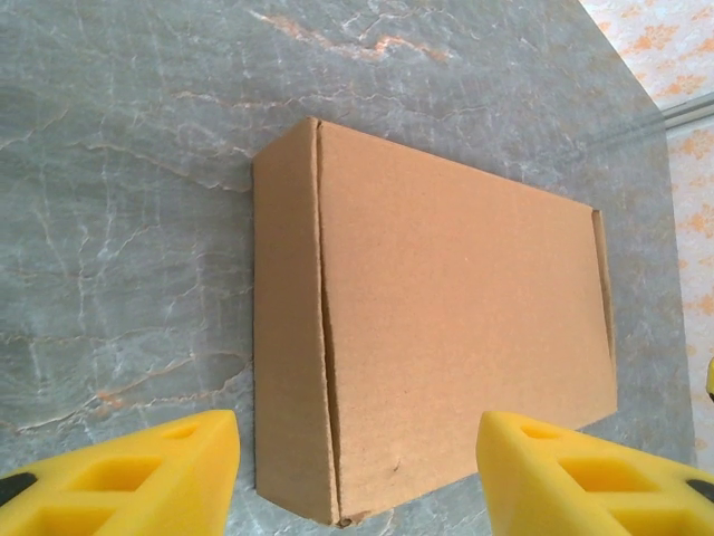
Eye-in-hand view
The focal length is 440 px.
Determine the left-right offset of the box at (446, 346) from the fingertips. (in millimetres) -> right: 43 mm
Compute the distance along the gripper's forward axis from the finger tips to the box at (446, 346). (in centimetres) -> 10.5 cm
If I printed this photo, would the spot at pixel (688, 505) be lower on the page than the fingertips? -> yes
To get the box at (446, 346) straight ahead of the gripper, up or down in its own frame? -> down
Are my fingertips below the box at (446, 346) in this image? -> yes
